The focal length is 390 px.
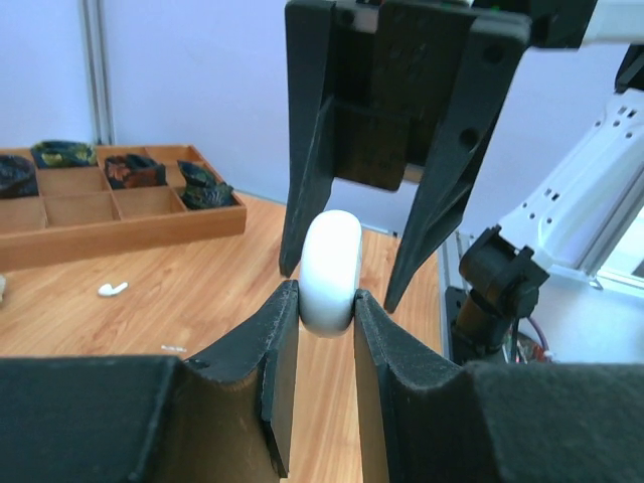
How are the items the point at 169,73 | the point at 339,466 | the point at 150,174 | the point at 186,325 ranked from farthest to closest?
the point at 169,73 → the point at 150,174 → the point at 186,325 → the point at 339,466

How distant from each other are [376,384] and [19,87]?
0.82 meters

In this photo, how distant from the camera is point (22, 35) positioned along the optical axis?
2.023 ft

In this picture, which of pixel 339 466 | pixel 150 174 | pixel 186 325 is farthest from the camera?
pixel 150 174

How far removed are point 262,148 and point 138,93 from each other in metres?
0.28

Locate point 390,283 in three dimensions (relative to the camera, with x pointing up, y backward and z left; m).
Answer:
(-0.017, -0.173, -0.028)

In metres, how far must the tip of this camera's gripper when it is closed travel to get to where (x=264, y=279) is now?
0.41

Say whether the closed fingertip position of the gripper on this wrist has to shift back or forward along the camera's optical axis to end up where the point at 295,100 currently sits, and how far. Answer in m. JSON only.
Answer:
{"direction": "forward", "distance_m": 0.028}

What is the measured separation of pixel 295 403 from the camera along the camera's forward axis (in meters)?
0.39

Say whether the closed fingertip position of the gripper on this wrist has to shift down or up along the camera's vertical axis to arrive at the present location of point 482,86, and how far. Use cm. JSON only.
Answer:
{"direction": "up", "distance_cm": 8.1}

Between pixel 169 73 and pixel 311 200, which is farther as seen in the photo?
pixel 169 73

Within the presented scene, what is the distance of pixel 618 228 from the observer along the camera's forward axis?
2.302 feet

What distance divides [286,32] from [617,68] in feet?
2.20

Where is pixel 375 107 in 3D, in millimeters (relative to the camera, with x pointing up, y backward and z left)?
(66, -188, -23)

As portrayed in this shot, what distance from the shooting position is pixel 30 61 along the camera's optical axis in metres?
0.64

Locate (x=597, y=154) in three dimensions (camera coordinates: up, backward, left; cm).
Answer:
(9.3, -39.9, -27.7)

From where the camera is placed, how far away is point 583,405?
0.03 metres

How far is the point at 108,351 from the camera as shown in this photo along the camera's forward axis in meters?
0.40

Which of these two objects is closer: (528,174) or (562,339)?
(562,339)

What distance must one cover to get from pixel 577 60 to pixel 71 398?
2.541ft

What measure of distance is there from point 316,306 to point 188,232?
18.91 inches

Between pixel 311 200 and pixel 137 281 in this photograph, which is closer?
pixel 311 200

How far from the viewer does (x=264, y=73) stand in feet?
2.36

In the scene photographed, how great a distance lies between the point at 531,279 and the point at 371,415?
0.41 m

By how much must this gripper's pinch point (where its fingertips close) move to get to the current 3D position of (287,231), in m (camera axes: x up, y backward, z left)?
(0.025, -0.032, 0.018)

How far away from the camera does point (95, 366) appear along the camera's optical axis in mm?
34

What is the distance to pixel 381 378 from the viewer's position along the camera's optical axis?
6.7 centimetres
